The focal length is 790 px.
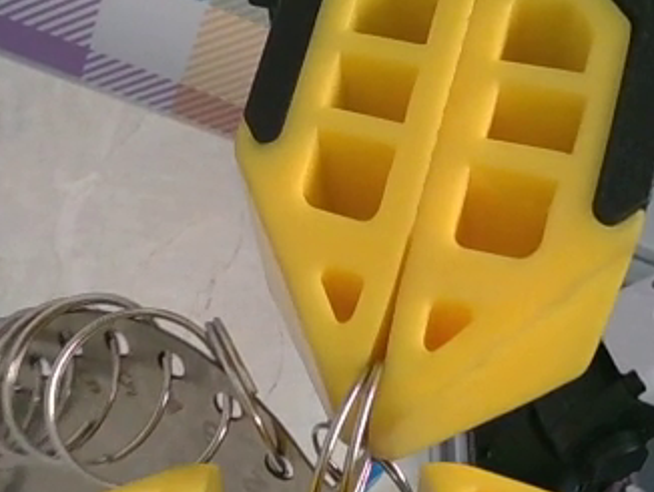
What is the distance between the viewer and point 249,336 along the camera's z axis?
21.70 inches

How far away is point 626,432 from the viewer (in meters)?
0.46

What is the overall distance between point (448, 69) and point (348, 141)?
1.5 centimetres

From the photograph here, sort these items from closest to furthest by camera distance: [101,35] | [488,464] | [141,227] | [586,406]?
[586,406], [488,464], [141,227], [101,35]

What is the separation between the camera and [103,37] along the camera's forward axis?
701 millimetres

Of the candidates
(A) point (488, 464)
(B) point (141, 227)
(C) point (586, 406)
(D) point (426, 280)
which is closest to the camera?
(D) point (426, 280)

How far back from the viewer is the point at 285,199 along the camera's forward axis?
0.316 ft

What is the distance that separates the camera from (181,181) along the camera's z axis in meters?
0.62

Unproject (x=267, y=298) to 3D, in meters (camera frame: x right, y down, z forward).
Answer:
(-0.043, 0.038, 0.580)

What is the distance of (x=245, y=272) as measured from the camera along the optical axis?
58.9 centimetres

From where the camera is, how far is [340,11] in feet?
0.33

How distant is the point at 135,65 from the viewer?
2.358 feet

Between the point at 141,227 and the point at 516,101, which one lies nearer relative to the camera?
the point at 516,101

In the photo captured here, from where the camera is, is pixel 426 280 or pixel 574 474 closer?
pixel 426 280

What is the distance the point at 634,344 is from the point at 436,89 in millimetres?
395

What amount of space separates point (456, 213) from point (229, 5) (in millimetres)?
623

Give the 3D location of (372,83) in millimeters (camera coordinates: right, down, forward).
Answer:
(6, -21, 101)

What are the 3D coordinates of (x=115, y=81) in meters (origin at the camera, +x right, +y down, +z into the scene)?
(-0.199, -0.155, 0.732)

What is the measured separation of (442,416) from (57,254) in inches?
18.90

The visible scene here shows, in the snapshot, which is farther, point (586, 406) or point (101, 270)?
point (101, 270)

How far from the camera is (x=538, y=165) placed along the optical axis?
9.2 centimetres

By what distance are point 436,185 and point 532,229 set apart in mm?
13
